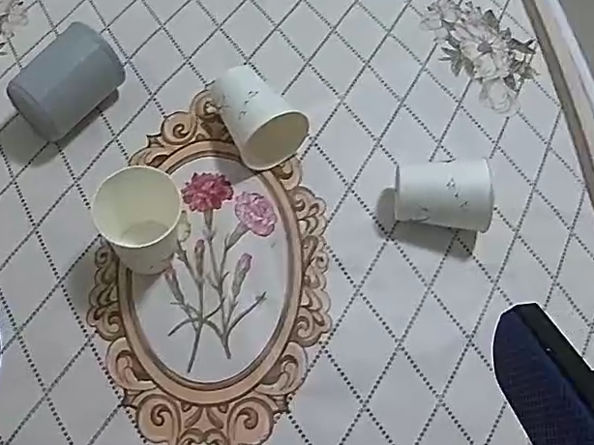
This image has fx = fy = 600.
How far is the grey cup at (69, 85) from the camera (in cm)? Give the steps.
True size ≈ 8.5 cm
Opposite edges: (40, 52), (95, 114)
Size in pixels = √((95 − 40)² + (114 − 52)²) = 83 px
Distance = focal length × true size / size in pixels = 600 × 8.5 / 83 = 61.4 cm
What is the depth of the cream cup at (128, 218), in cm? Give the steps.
True size ≈ 7.4 cm
Opposite edges: (91, 212), (178, 226)
Size in pixels = √((178 − 91)² + (226 − 212)²) = 88 px
Distance = focal length × true size / size in pixels = 600 × 7.4 / 88 = 50.5 cm
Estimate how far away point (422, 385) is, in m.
0.468
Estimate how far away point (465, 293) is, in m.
0.516
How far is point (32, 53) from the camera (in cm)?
67.7
